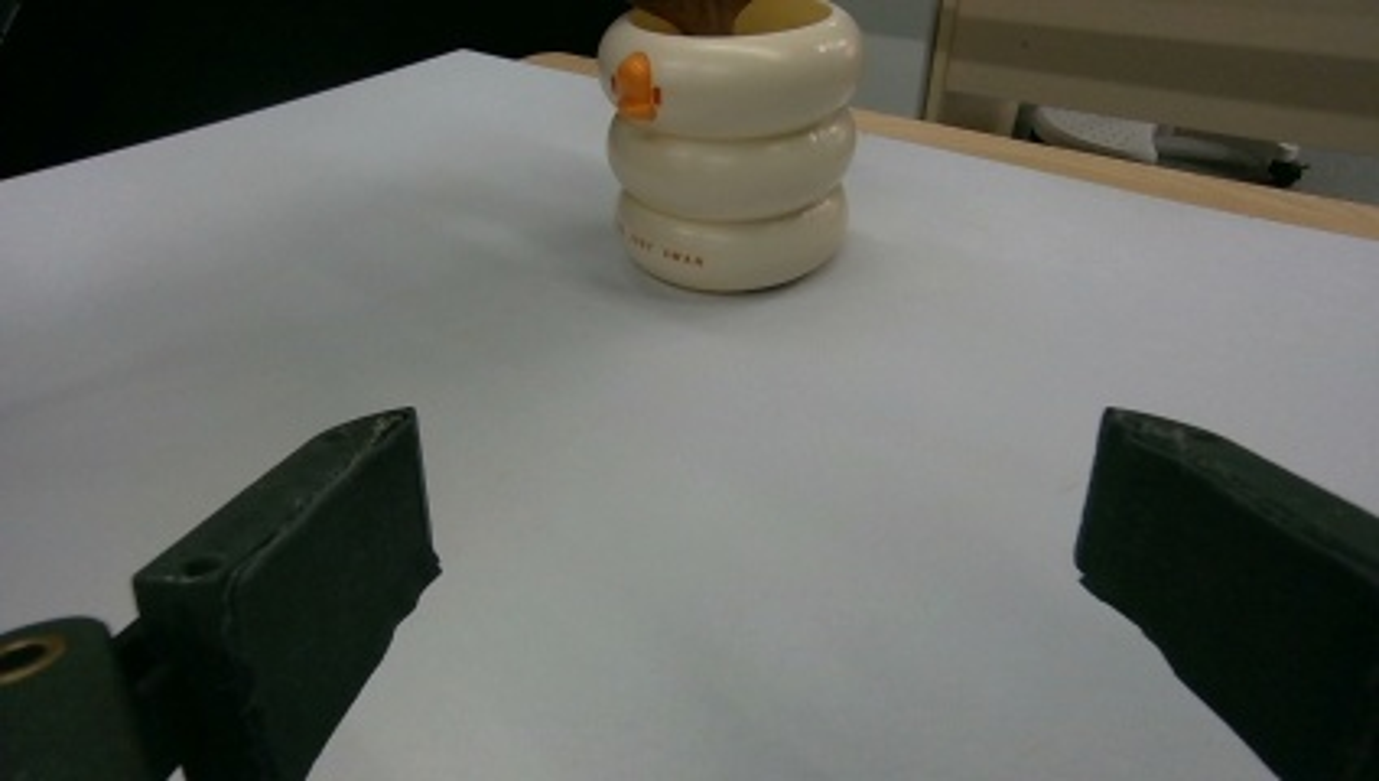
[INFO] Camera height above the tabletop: 6.3 in
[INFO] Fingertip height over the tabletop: 3.3 in
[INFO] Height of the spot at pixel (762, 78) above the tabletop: 3.5 in
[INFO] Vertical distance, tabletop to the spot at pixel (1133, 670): 0.0 in
